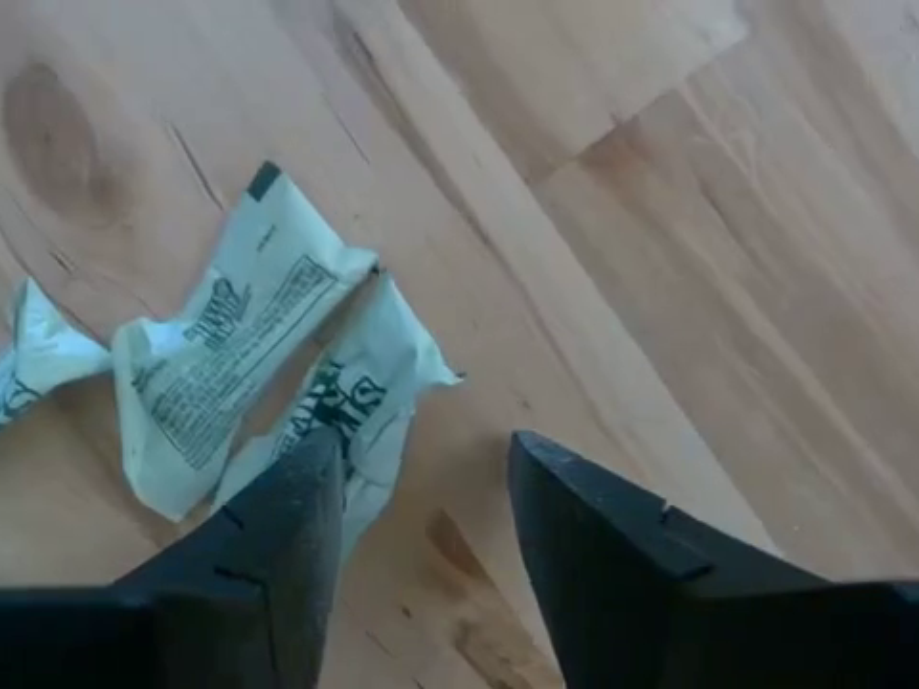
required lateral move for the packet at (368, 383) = left
